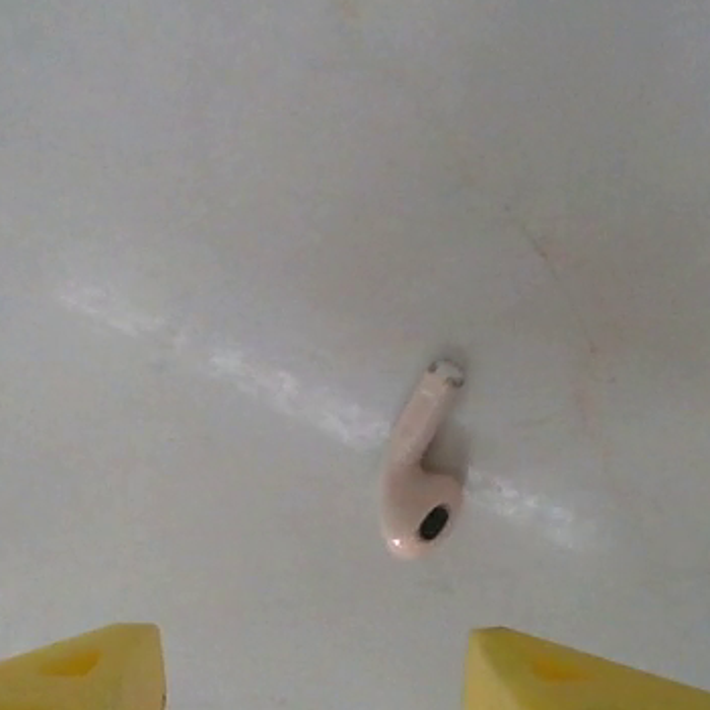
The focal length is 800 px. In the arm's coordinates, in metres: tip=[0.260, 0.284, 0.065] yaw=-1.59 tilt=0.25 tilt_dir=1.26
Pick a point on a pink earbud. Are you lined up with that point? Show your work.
Pink earbud: at (420, 500)
Going straight down, the gripper lands at: (382, 463)
Gap right in the picture ~ 0.007 m
Gap up in the picture ~ -0.006 m
Picture right, in the arm's axes = (cos(yaw), sin(yaw)) = (cos(-1.59), sin(-1.59)) = (-0.019, -1.000)
Picture up, in the arm's axes = (-sin(yaw), cos(yaw)) = (1.000, -0.019)
Move = gap right * picture right + gap up * picture up = 0.007 * (-0.019, -1.000) + (-0.006) * (1.000, -0.019) = (-0.006, -0.007) m
Target = tip + move = (0.260, 0.284) + (-0.006, -0.007) = (0.254, 0.277) m
Distance to move = sqrt((-0.006)**2 + (-0.007)**2) = 0.009 m
Lined up (within 0.02 m)? 0.009 < 0.02, so yes
